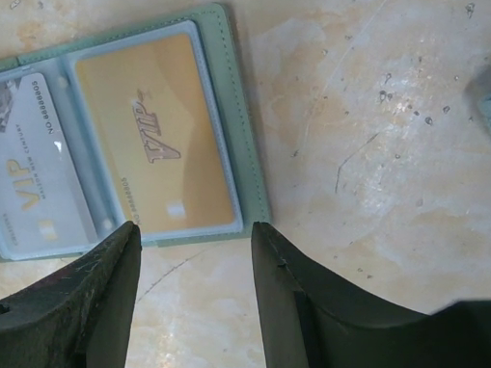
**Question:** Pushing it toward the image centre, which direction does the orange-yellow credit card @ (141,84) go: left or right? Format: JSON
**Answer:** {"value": "right"}

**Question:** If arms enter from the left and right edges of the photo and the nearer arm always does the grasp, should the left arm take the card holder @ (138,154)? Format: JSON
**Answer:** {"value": "yes"}

